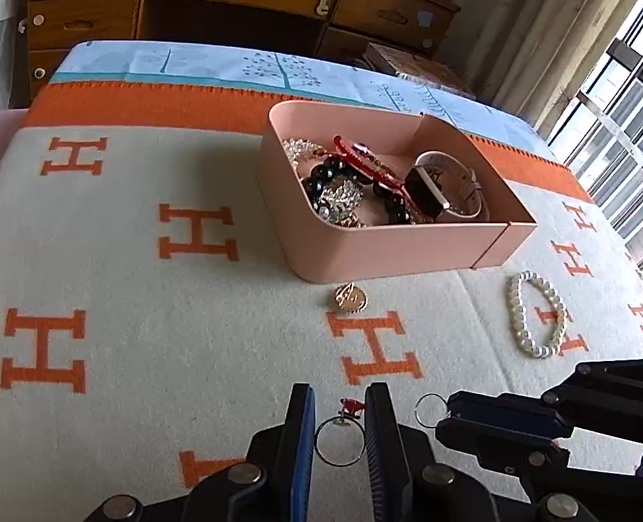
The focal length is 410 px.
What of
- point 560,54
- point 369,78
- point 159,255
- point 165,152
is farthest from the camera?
point 560,54

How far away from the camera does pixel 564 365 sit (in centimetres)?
25.2

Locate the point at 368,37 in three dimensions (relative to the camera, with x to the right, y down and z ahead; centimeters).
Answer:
(12.3, -62.0, 99.9)

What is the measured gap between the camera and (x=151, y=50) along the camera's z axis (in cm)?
36.8

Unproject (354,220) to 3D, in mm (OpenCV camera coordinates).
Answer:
(22, -27, 265)

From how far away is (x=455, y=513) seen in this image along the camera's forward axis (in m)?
0.060

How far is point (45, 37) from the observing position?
0.783 metres

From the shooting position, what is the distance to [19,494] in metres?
0.112

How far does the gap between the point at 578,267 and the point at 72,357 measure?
1.364ft

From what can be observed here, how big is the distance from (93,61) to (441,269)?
1.254 feet

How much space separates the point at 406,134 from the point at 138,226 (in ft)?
0.747

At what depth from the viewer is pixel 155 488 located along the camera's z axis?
13.7cm

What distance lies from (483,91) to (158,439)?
1.042 m

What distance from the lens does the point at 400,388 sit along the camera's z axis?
7.96 inches

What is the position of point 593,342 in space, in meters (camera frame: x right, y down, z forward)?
(0.229, 0.064, 0.280)

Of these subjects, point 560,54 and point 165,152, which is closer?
point 165,152

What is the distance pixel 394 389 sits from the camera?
20.1cm

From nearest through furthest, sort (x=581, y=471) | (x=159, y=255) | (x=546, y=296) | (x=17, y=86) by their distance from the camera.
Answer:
(x=581, y=471)
(x=159, y=255)
(x=546, y=296)
(x=17, y=86)

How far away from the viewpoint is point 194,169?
26.3 cm

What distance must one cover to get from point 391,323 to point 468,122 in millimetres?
360

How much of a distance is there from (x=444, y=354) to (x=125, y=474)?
0.181 meters

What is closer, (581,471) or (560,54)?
(581,471)

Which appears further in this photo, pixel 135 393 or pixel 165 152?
pixel 165 152
